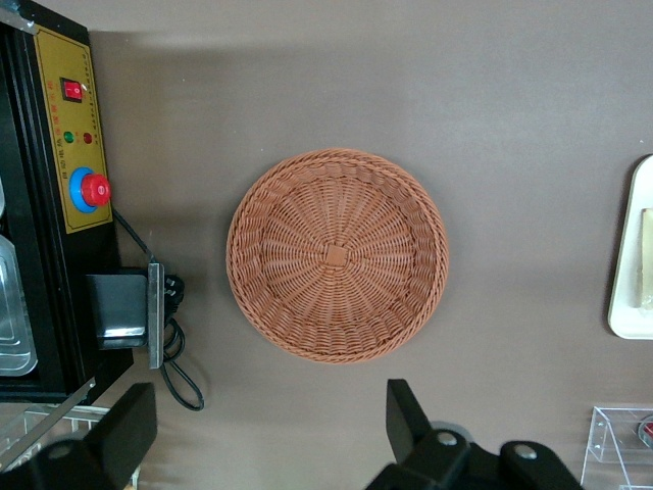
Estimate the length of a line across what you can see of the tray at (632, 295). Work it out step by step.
Actual size ~ 22.5 cm
Opposite edges: (630, 185), (630, 338)
Size in the image = 338 - 185 = 153 px
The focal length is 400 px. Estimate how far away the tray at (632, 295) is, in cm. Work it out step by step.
Distance = focal length * actual size / size in the image = 400 * 22.5 / 153 = 58.8 cm
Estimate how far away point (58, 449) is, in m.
0.099
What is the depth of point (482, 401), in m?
0.625
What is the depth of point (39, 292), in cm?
45.5
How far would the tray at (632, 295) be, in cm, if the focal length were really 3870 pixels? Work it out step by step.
Distance = focal length * actual size / size in the image = 3870 * 22.5 / 153 = 569.1 cm
